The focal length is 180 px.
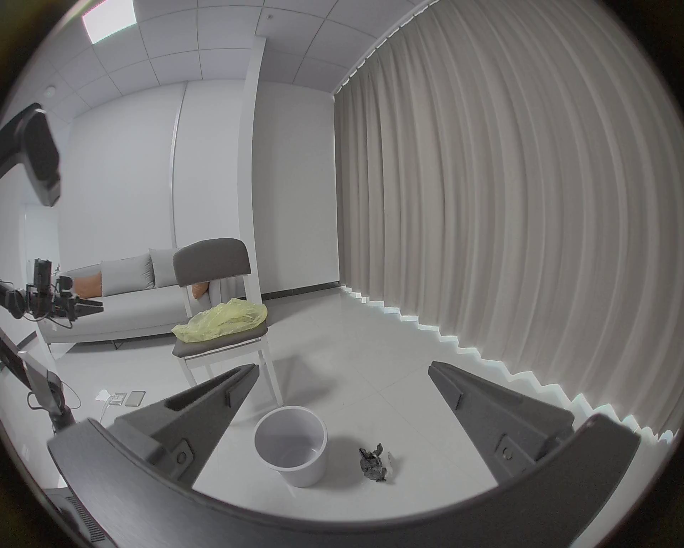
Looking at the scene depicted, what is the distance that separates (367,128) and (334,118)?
0.964 m

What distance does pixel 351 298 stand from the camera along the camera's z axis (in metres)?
2.255

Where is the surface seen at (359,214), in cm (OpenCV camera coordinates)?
(19.4, -67.8, 201.8)

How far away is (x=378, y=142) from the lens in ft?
5.220

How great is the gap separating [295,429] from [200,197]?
2.221m

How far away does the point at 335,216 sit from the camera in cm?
246.7

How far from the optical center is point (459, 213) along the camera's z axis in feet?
3.410

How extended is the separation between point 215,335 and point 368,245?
1658 mm

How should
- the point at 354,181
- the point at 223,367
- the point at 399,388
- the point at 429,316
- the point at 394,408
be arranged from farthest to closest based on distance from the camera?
the point at 354,181 > the point at 429,316 > the point at 223,367 > the point at 399,388 > the point at 394,408

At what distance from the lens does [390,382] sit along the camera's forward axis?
0.909 metres

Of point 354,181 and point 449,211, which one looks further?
point 354,181

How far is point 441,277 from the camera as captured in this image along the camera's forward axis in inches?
50.17

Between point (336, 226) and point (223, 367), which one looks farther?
point (336, 226)

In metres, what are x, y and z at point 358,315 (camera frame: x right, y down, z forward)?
(0.166, 0.397, 1.795)

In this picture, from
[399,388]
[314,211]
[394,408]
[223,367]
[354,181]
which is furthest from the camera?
[314,211]

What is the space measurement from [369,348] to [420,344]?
376 millimetres

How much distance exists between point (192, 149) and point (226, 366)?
220.7 centimetres

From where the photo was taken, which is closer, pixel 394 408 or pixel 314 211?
pixel 394 408

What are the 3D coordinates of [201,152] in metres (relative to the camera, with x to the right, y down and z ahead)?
(-1.541, -1.337, 1.483)

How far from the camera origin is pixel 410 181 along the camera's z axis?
1.344 metres

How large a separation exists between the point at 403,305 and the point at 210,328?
1461 mm

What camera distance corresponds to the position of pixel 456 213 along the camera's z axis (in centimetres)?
104.5

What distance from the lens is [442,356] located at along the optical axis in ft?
3.503
